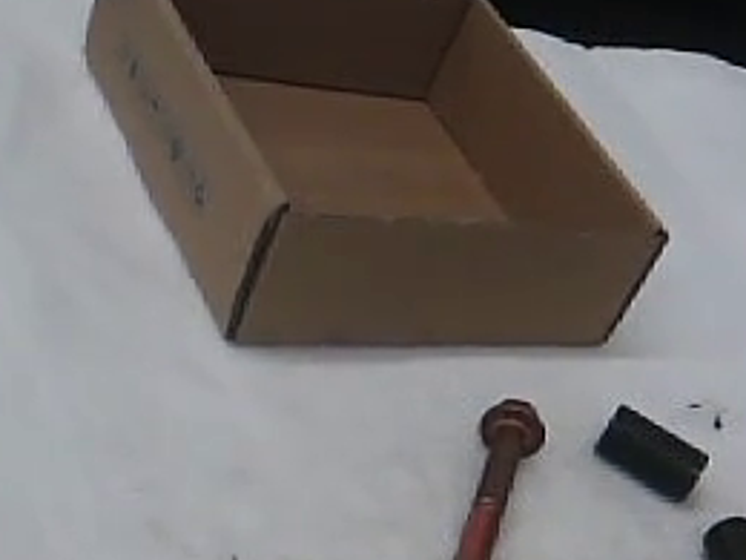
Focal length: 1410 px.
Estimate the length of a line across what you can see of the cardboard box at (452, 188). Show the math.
Actual size ≈ 18.6 cm
Endpoints: (112, 116), (668, 234)
Size in the image = √((668 - 112)² + (234 - 116)²) = 568 px
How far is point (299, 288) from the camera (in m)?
0.408
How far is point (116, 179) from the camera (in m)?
0.447
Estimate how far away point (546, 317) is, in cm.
46.8
